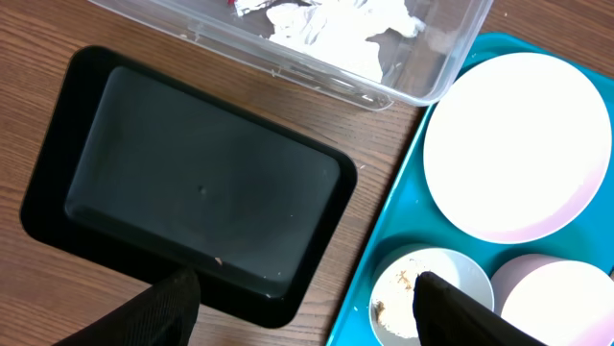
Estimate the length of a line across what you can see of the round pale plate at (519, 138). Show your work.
Actual size ≈ 18.9 cm
Edge pixels: (518, 53), (518, 242)
Apparent size = 242 - 53 = 189 px
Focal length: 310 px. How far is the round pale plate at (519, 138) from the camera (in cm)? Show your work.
Distance from the camera = focal length × actual size / apparent size = 310 × 18.9 / 189 = 31.0 cm
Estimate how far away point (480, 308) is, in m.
0.069
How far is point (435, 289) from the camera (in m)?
0.084
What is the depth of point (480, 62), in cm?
30.8
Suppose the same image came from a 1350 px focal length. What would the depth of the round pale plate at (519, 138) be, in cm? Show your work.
Distance from the camera = focal length × actual size / apparent size = 1350 × 18.9 / 189 = 135.0 cm
